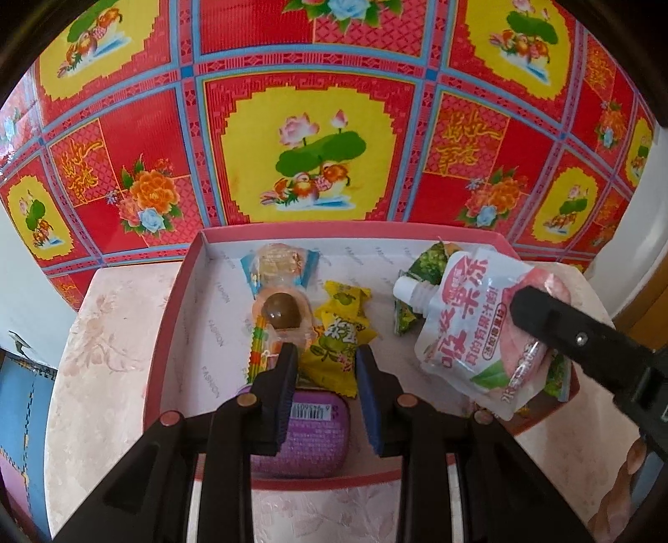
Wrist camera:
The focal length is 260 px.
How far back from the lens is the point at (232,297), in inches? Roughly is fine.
7 in
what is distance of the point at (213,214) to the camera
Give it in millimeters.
180 mm
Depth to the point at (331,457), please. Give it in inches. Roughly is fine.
4 in
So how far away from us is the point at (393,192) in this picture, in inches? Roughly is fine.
7 in
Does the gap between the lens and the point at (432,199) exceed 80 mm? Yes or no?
Yes
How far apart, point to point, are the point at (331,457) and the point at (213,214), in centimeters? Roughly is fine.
18 cm
